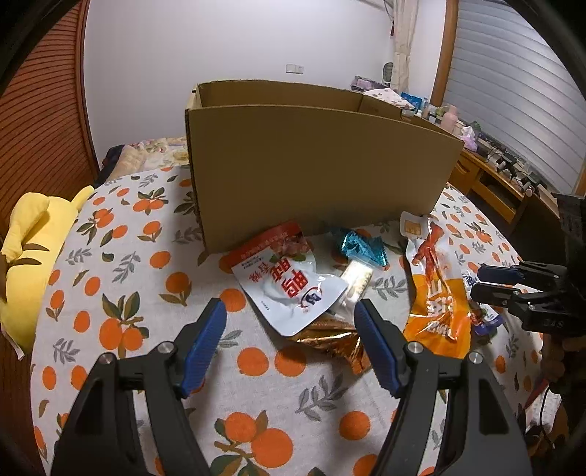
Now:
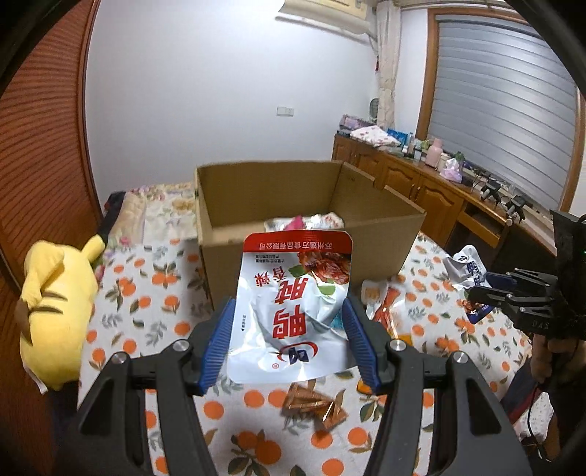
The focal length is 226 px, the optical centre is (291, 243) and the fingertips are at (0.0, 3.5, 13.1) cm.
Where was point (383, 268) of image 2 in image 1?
[417, 202]
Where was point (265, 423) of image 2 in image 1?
[269, 401]
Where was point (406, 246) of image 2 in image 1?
[440, 184]
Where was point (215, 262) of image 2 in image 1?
[206, 138]
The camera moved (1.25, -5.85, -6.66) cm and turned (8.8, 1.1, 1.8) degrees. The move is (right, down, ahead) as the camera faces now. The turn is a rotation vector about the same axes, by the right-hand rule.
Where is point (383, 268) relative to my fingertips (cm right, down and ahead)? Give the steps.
Same point in image 1: (417, 202)
Lens distortion: too large to triangulate
Depth by eye ≈ 32.4 cm
Right of the camera ≈ 14.1 cm
Down from the camera ≈ 3.9 cm
Offset = (right, down, depth) − fingertips = (14.1, 3.9, 32.4) − (0.0, 3.5, 13.1) = (14.1, 0.4, 19.3) cm
Between the fingers? no
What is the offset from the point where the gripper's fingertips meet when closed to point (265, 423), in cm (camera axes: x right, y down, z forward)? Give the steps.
Same point in image 1: (269, 401)
Lens distortion: too large to triangulate
Depth by eye ≈ 16.2 cm
Right of the camera ≈ -2.4 cm
Down from the camera ≈ 17.1 cm
Offset = (right, down, depth) − fingertips = (-2.4, 17.1, 16.2) − (0.0, 3.5, 13.1) = (-2.4, 13.6, 3.1) cm
Between the fingers? no
